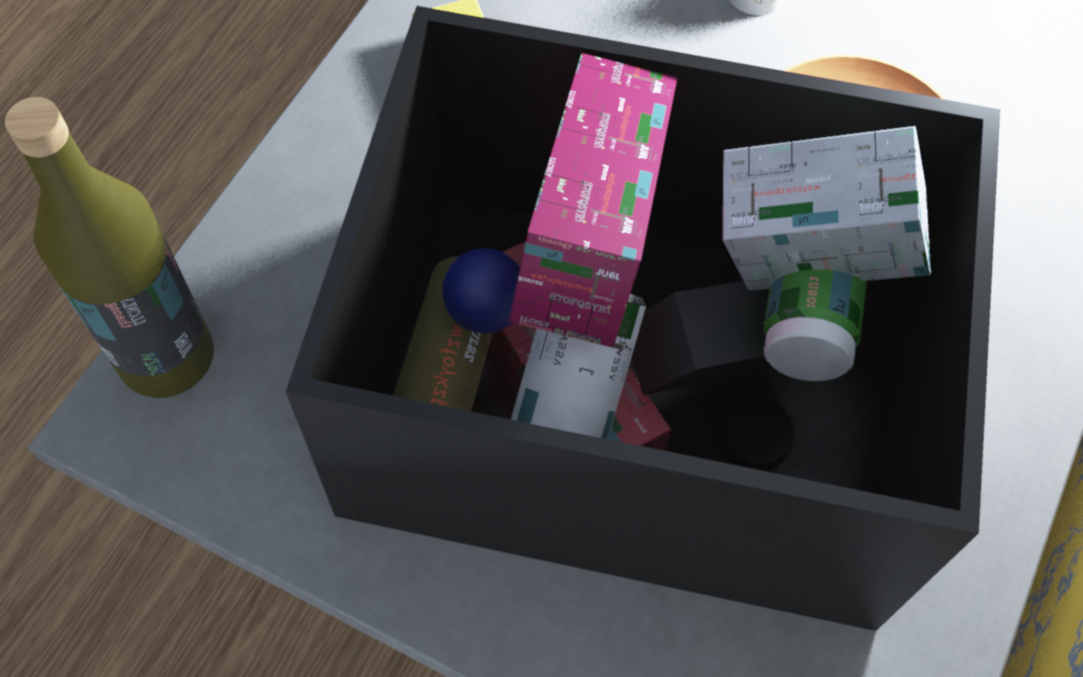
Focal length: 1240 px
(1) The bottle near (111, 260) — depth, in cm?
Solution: 78.6
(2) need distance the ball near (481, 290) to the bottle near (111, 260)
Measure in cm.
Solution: 23.6
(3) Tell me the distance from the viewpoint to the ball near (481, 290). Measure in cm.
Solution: 80.0
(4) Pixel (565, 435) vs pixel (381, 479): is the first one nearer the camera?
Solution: Yes.
